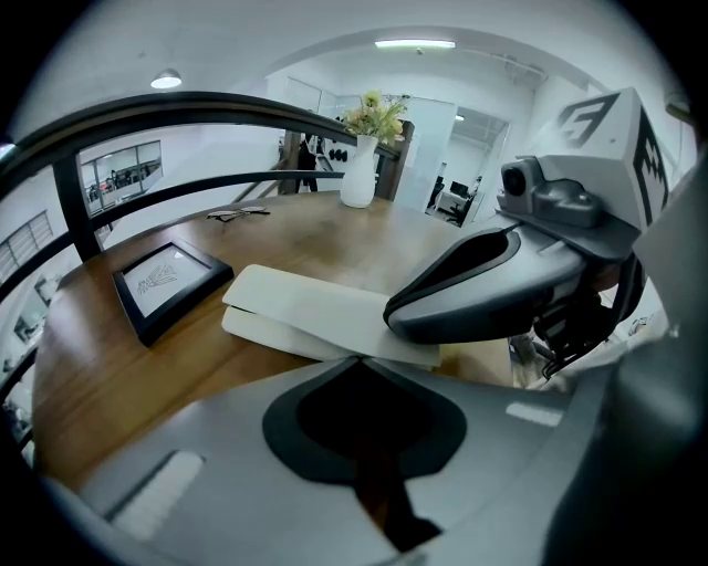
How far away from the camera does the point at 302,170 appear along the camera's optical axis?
56.3 centimetres

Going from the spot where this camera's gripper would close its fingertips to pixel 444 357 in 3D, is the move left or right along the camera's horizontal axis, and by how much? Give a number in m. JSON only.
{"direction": "right", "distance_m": 0.070}

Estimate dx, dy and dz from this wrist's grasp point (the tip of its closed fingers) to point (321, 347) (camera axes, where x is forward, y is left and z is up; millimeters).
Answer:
(7, 33, 2)

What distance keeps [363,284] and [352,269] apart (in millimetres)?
31

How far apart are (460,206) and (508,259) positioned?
191.68 inches

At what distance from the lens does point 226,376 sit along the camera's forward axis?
0.085 m

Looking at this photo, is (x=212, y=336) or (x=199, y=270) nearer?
(x=212, y=336)

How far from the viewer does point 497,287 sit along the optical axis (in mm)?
57

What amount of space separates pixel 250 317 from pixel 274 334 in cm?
2.6

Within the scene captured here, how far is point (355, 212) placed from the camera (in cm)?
41.6

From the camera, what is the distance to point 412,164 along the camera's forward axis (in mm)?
2506

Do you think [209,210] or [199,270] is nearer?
[199,270]

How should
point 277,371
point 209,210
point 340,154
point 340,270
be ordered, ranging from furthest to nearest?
point 340,154, point 209,210, point 340,270, point 277,371

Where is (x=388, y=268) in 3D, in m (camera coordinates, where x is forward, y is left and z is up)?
(0.229, -0.048, 0.015)

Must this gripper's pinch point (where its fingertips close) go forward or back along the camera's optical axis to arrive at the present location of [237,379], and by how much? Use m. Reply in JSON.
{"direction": "back", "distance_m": 0.024}

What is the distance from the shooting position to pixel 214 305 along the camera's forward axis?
12.5 centimetres

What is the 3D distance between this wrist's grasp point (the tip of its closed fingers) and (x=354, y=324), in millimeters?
24

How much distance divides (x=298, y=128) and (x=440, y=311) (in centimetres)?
67.2

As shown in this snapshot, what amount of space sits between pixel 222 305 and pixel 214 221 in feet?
0.769

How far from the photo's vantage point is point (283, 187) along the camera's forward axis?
1.864 metres

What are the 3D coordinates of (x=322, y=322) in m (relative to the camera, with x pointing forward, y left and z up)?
(0.121, 0.024, -0.033)

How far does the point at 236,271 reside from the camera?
6.57 inches

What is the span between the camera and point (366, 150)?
14.89 inches

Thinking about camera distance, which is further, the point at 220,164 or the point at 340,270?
the point at 220,164

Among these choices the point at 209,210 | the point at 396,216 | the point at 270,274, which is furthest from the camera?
the point at 396,216

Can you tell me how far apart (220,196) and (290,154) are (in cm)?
92.8

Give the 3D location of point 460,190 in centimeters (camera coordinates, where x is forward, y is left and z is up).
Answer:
(338.4, -259.1, 216.4)
